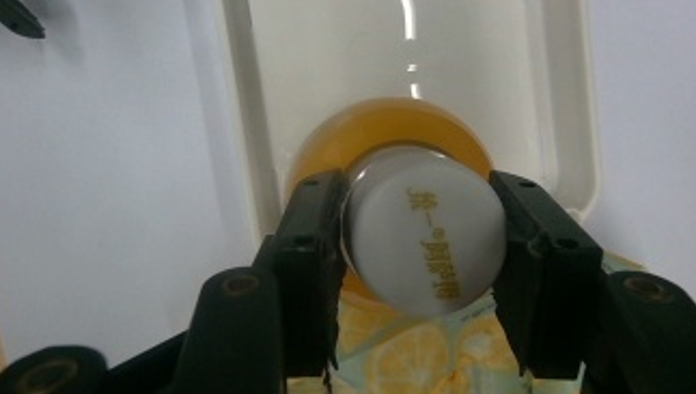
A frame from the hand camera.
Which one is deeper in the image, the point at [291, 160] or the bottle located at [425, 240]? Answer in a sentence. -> Depth comparison of the bottle located at [425, 240] and the point at [291, 160]: the farther is the point at [291, 160].
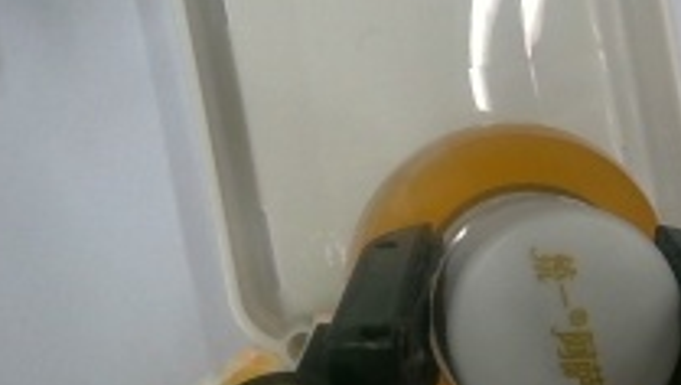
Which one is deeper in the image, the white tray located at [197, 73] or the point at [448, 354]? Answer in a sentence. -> Depth comparison of the point at [448, 354] and the white tray located at [197, 73]: the farther is the white tray located at [197, 73].
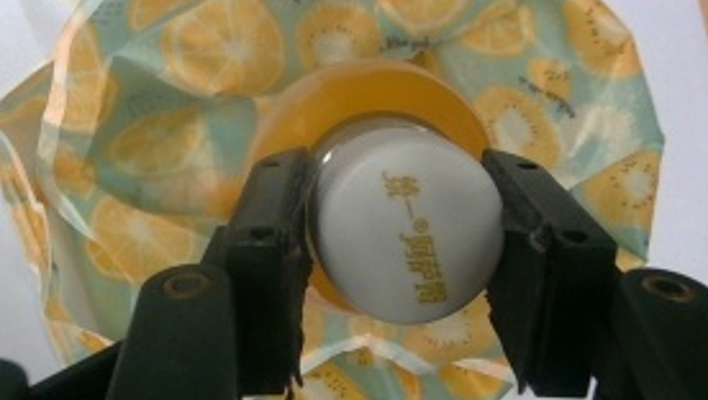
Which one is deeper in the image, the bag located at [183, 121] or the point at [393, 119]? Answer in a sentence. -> Depth comparison of the point at [393, 119] and the bag located at [183, 121]: the farther is the bag located at [183, 121].
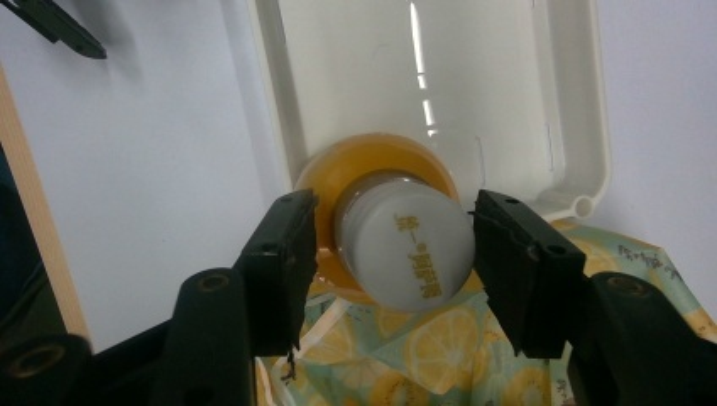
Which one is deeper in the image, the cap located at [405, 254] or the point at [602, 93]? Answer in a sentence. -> Depth comparison of the point at [602, 93] and the cap located at [405, 254]: the farther is the point at [602, 93].
